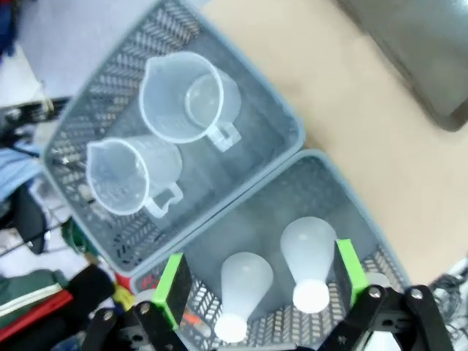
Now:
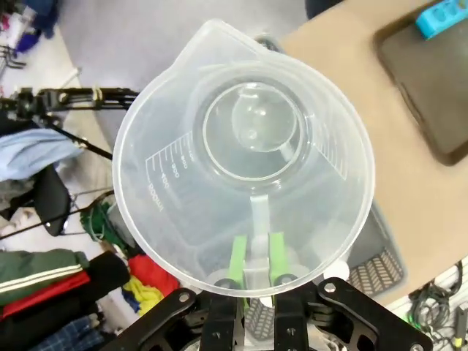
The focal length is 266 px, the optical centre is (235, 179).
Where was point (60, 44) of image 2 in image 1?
[22, 61]
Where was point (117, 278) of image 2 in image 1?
[101, 292]
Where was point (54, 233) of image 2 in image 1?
[37, 252]
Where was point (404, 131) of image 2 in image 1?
[385, 91]
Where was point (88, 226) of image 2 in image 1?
[69, 240]
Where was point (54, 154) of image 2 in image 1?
[24, 173]
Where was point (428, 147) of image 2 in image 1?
[419, 108]
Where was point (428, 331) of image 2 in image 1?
hidden
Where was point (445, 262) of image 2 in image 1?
[455, 251]
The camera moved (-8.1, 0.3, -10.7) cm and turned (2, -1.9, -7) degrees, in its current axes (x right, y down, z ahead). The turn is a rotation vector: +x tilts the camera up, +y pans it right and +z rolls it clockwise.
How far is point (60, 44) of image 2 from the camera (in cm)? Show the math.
In image 1: (22, 61)
Lens distortion: too large to triangulate
Estimated depth ≈ 175.6 cm
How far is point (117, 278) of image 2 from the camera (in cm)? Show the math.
In image 1: (101, 292)
Lens distortion: too large to triangulate
Estimated depth ≈ 131.9 cm
